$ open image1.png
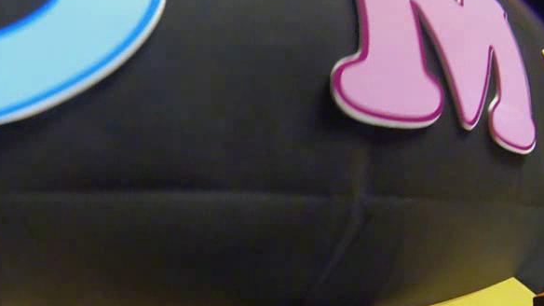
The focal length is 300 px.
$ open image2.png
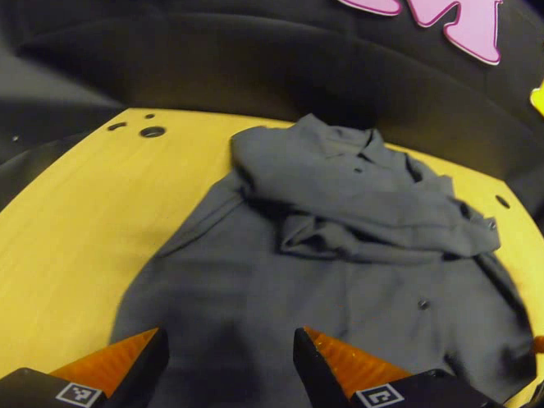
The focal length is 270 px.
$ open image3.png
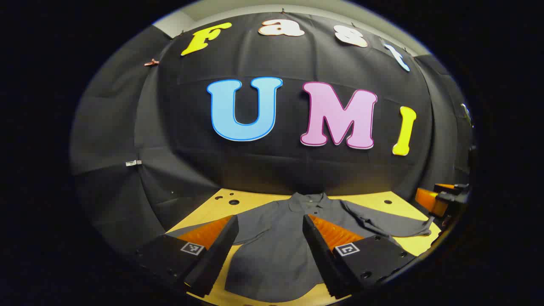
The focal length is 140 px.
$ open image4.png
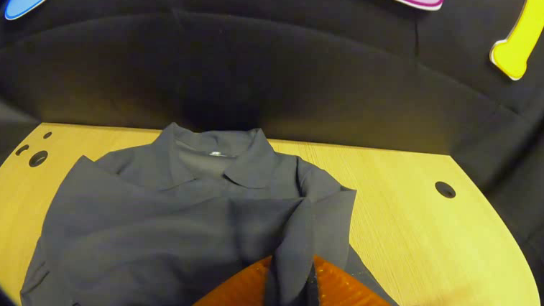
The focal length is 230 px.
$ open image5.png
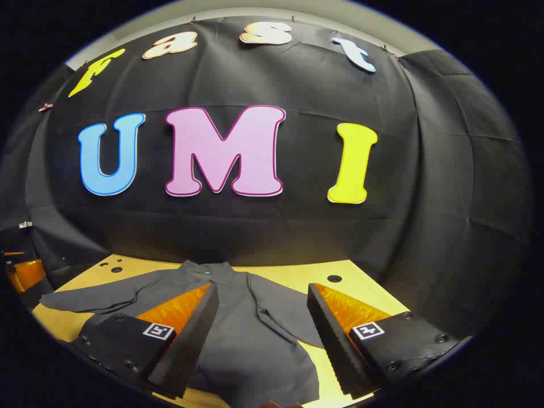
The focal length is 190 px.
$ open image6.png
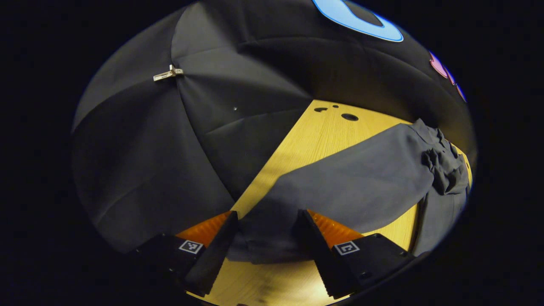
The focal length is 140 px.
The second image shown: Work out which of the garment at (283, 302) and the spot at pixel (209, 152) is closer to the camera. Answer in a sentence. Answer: Pretty sure it's the garment at (283, 302).
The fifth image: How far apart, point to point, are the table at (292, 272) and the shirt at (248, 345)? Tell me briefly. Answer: About 39.9cm.
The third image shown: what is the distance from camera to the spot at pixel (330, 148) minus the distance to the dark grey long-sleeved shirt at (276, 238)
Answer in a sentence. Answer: That's about 18.4cm.
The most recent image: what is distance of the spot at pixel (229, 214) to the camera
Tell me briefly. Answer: Roughly 13.8cm.
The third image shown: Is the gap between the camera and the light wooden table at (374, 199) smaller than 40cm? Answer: no
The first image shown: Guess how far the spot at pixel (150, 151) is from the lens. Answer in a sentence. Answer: That's 20.3cm.
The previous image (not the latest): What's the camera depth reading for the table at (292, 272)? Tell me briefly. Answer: About 63.5cm from the camera.
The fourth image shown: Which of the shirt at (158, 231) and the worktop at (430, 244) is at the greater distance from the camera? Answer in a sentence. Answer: That's the worktop.
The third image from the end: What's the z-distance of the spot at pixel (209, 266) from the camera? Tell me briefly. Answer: Approximately 19.3cm.
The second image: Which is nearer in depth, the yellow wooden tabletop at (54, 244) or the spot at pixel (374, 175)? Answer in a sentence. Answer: The yellow wooden tabletop at (54, 244) is in front.
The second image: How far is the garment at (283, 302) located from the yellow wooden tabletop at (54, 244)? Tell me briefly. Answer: roughly 25.7cm
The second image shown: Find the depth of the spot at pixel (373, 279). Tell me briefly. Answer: Somewhere near 24.7cm.
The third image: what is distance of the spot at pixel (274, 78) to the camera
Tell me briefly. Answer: About 47.6cm from the camera.
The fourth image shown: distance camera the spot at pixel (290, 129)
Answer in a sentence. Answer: That's 40.9cm.
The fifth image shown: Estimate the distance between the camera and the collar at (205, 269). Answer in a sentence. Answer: The depth is 58.7cm.
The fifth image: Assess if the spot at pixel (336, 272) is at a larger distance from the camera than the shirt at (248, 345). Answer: yes
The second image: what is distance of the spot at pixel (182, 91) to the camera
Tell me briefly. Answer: About 50.5cm.
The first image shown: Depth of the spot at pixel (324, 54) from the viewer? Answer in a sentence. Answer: The spot at pixel (324, 54) sits about 21.6cm away.
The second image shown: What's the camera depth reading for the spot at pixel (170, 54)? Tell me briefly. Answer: Somewhere near 41.1cm.
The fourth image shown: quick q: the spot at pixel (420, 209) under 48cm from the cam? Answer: yes
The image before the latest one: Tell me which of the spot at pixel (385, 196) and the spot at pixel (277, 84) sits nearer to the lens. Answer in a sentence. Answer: The spot at pixel (277, 84) is closer to the camera.
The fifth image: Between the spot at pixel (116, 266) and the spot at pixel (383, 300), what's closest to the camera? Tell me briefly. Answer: Closer: the spot at pixel (383, 300)
